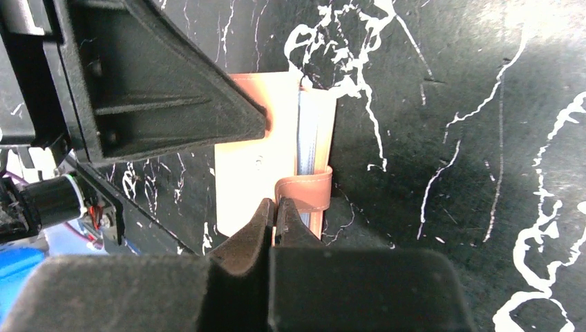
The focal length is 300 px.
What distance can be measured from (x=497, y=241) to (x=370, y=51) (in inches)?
4.12

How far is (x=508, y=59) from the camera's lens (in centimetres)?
11.4

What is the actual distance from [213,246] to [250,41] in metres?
0.176

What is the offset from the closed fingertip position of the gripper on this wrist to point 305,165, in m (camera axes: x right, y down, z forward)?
(0.014, -0.020, 0.021)

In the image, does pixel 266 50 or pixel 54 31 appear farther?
pixel 266 50

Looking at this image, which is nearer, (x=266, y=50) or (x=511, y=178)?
(x=511, y=178)

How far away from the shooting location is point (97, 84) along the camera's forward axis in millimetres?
119

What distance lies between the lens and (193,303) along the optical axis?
3.3 centimetres

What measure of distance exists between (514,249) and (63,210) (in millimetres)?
470

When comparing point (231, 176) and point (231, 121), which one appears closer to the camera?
point (231, 121)

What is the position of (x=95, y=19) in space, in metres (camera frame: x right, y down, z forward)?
(-0.075, -0.056, 0.111)

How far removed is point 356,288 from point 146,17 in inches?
4.82

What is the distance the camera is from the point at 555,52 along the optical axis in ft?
0.348

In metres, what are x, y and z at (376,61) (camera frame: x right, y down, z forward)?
(0.040, -0.052, 0.143)

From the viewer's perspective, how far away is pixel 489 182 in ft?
0.422

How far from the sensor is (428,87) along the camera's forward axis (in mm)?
133

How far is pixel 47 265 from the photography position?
3.3 centimetres

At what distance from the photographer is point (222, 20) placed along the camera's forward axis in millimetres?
193

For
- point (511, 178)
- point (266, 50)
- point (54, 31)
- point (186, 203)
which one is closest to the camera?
point (54, 31)

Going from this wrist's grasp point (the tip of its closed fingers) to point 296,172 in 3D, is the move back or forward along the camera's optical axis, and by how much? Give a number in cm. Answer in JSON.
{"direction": "forward", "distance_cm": 2.2}

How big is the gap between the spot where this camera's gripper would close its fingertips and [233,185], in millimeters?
52

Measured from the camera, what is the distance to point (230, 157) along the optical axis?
0.606 ft

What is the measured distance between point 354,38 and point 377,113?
38 mm

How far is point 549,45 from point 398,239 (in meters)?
0.105

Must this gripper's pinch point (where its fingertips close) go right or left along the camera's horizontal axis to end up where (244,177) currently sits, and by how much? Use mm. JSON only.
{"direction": "left", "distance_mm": 22}

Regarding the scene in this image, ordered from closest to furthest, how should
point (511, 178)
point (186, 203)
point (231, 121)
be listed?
1. point (511, 178)
2. point (231, 121)
3. point (186, 203)

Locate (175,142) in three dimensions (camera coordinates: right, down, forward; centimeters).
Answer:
(-5.7, -1.3, 14.5)
